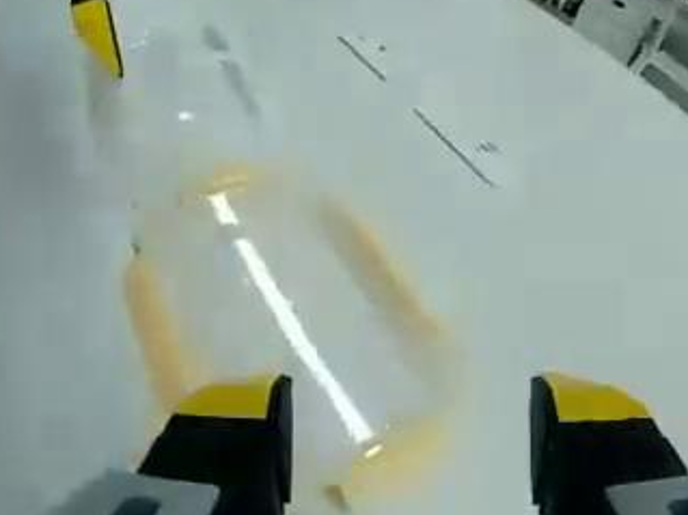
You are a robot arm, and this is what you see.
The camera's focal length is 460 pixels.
Out of pixel [208, 401] and pixel [72, 307], which one is the farther away?
Answer:
Pixel [72, 307].
Of pixel [397, 160] and pixel [124, 141], which lies nearer to the camera?
Answer:
Pixel [124, 141].
How far away from the viewer does pixel [31, 89] sit (centimeters)?
Answer:
33.8 centimeters.
Give the depth of pixel [223, 397] relative to the camera. I need it in centimeters.
Answer:
10.2 centimeters.
What's the range from the camera to pixel [557, 388] (centimeters)?
Answer:
9.8 centimeters.
Distance, pixel [208, 401] to pixel [557, 388] (centimeters)?
Answer:
8.2 centimeters.
How far do you reckon pixel [223, 397] is from pixel [31, 89] (centimeters)?
Answer:
40.3 centimeters.
